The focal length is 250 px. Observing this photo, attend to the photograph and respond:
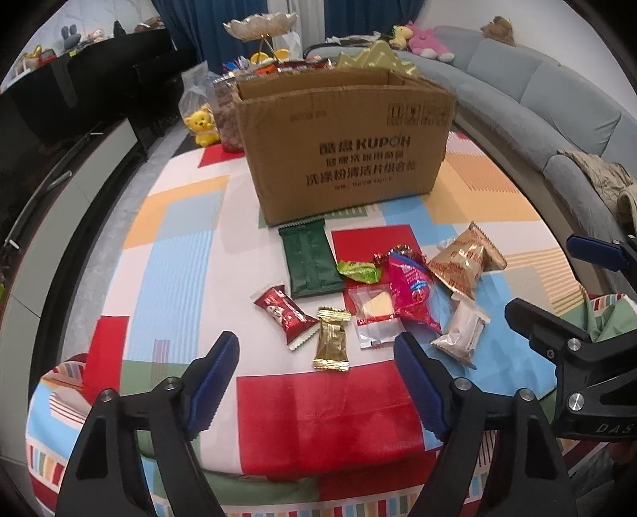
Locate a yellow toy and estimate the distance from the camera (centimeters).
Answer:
(203, 125), 40.0 centimeters

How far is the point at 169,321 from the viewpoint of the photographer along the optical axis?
0.738 ft

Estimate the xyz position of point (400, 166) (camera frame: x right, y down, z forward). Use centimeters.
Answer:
(9.7, -11.8, 25.0)

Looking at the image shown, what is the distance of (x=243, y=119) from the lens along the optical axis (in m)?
0.167

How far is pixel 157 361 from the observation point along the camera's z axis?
200 mm

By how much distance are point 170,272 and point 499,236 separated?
0.431 m

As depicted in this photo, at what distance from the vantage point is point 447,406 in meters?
0.063

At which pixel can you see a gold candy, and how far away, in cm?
[332,338], 20.0 cm

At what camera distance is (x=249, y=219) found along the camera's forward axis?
297mm

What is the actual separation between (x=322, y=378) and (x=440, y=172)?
1.165 ft

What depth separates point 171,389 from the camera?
0.218 ft

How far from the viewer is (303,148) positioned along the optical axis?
20.4 centimetres

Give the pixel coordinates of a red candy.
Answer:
(285, 313)

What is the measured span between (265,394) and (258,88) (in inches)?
13.72

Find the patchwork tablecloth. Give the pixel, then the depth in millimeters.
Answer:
[174, 254], 275 millimeters

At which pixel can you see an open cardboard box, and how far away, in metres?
[346, 151], 0.217 metres

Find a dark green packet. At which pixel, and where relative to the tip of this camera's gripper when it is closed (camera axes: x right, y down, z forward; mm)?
(311, 259), offset (-4, -46, 116)

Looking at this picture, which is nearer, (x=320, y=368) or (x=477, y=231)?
(x=320, y=368)

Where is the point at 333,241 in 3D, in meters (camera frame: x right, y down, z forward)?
(0.020, -0.031, 0.269)

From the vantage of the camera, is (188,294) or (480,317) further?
(188,294)

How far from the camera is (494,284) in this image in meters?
0.226

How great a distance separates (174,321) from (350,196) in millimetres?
241
